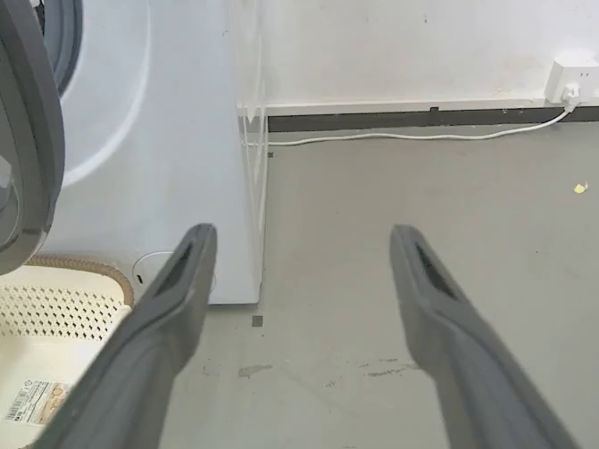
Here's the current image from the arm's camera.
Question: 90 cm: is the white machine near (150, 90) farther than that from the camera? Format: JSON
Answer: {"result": false}

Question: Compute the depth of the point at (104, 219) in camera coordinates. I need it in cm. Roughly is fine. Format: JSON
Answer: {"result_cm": 53}

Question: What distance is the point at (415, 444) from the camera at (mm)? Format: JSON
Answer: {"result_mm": 531}

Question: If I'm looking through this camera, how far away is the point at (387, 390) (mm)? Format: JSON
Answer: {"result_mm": 582}

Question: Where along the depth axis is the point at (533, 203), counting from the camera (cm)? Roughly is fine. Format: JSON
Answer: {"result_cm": 85}

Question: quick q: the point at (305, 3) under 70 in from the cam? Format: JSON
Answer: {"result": true}

